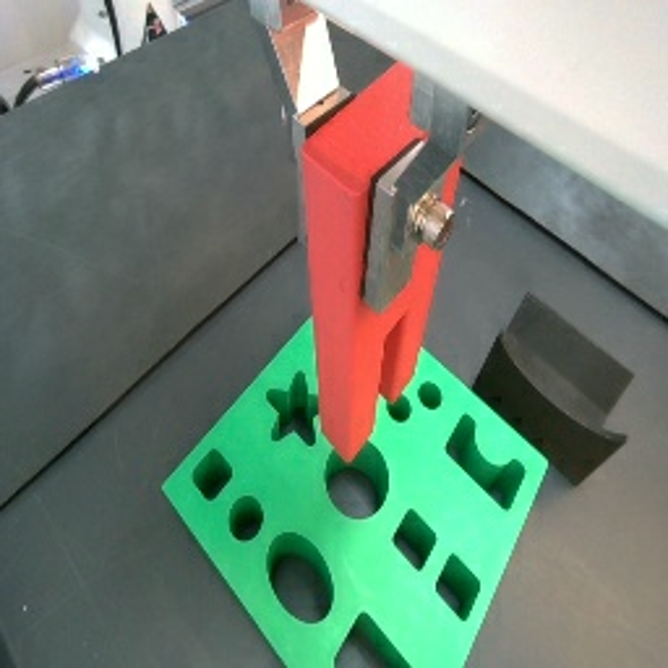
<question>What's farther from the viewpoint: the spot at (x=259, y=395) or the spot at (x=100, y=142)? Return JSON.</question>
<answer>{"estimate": "spot at (x=100, y=142)"}</answer>
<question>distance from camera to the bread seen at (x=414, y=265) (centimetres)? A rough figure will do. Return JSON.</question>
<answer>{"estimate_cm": null}</answer>
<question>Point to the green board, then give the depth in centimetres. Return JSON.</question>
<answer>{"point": [249, 510], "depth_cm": 34}</answer>
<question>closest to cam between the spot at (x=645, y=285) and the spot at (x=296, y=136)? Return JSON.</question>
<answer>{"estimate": "spot at (x=296, y=136)"}</answer>
